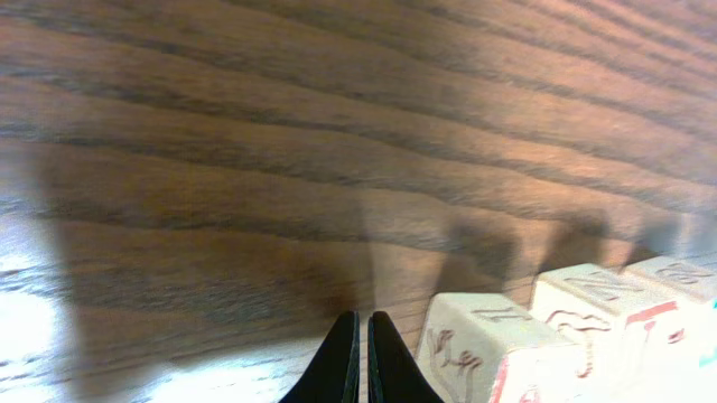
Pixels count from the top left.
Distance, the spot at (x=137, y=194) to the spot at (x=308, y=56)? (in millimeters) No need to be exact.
About 46 mm apart.
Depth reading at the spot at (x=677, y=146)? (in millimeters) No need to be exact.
Somewhere near 150 mm.
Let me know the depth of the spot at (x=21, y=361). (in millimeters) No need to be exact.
It's about 71 mm away.
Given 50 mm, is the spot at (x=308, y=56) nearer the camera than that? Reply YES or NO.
NO
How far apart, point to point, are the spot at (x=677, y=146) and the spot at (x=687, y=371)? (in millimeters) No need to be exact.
Around 89 mm.
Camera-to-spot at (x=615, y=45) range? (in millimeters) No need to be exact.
Roughly 120 mm from the viewpoint.
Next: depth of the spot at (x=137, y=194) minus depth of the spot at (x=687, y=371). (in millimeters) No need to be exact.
Roughly -63 mm.
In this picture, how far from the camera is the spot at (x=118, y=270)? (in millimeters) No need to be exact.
Roughly 74 mm from the viewpoint.
